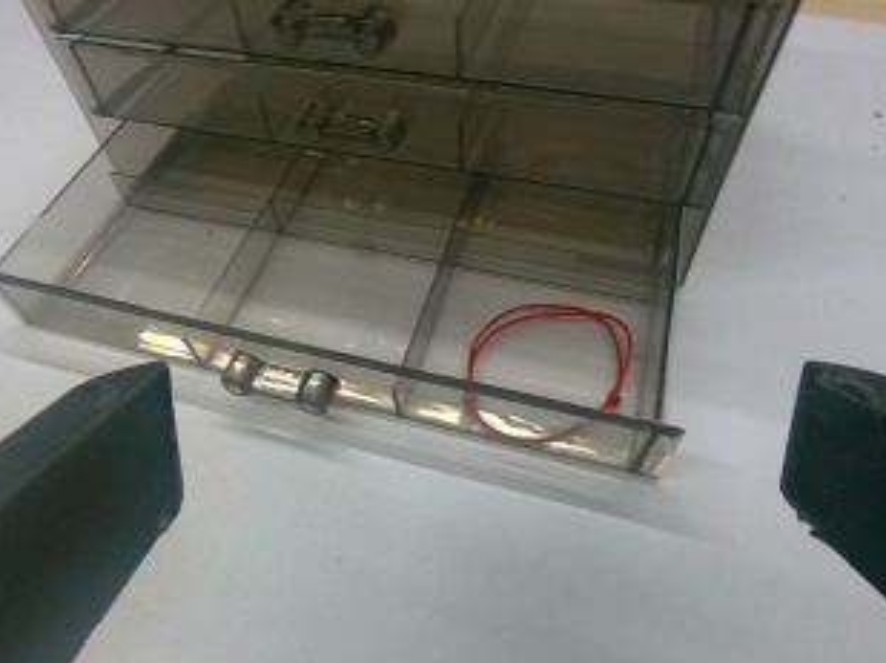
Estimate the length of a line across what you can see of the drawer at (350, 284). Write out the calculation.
Real size ~ 22.9 cm
Opposite edges: (33, 227), (667, 342)
Apparent size = sqrt((667 - 33)**2 + (342 - 227)**2) = 644 px
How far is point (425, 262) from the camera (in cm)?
23.8
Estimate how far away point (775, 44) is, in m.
0.149
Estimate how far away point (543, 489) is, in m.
0.182
